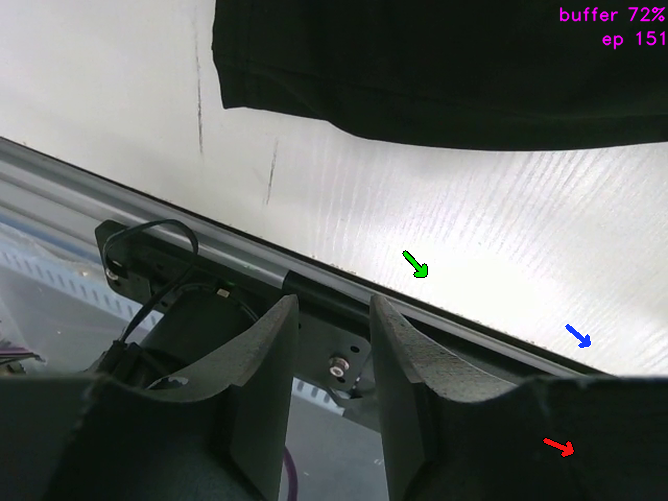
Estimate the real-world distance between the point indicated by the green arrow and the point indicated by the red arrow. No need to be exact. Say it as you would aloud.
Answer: one hundred eighty-seven millimetres
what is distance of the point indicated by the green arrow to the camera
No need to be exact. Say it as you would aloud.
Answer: two hundred fourteen millimetres
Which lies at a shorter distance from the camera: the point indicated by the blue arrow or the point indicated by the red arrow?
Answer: the point indicated by the red arrow
